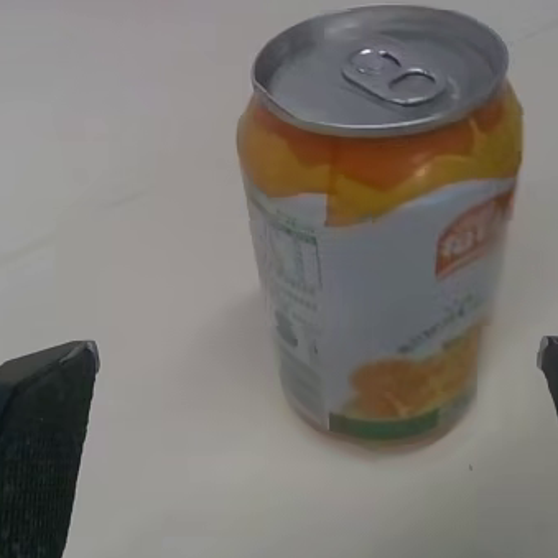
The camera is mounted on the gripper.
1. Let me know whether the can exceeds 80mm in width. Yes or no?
no
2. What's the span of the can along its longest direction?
110mm
